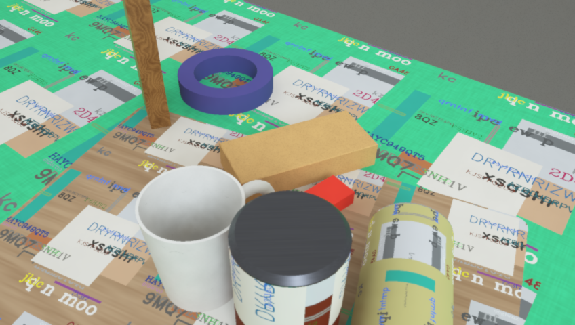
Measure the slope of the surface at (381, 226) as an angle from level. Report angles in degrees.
46

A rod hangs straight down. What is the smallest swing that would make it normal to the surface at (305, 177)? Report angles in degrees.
90

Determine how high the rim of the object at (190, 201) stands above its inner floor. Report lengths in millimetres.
82

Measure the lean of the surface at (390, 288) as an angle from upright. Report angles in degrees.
69

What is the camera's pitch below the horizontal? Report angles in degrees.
41

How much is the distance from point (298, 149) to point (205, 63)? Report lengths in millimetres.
209

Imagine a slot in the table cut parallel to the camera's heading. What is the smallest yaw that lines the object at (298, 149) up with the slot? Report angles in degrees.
65

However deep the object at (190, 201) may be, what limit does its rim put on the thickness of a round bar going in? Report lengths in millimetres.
70

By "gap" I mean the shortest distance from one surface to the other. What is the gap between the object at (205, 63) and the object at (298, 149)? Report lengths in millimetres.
74

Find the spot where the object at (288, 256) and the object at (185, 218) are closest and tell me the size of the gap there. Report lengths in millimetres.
5

